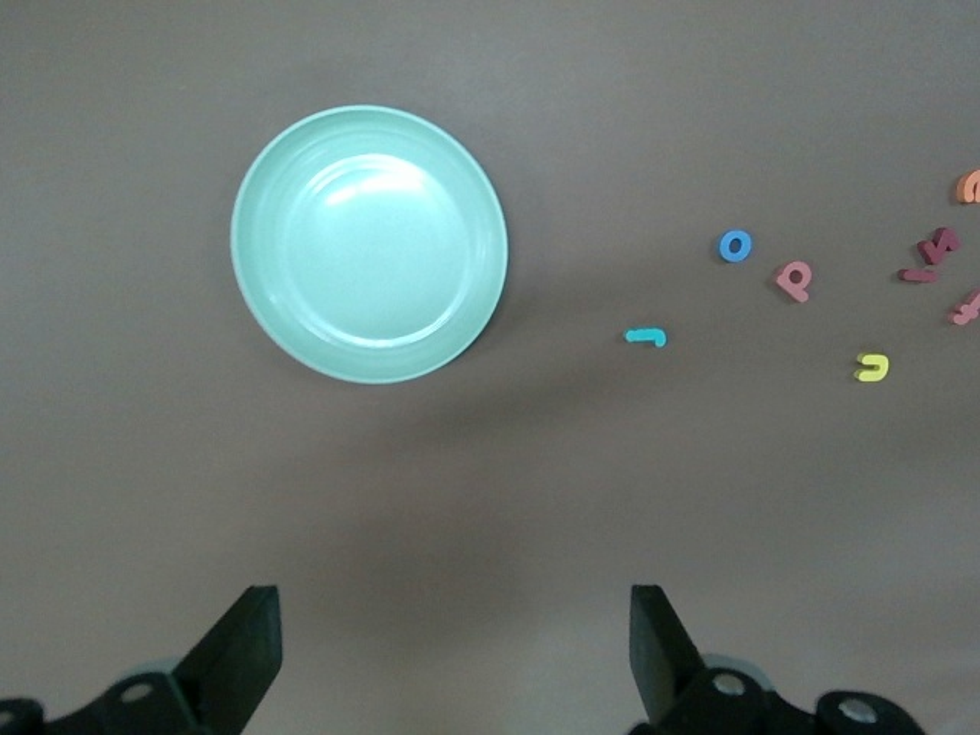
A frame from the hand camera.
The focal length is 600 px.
Tell me whether the green plate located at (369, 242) sits left of the fingers. (Y/N)
Answer: Y.
How far ahead of the fingertips, along the approach axis, is the green plate?
Answer: Looks like 29.3 cm.
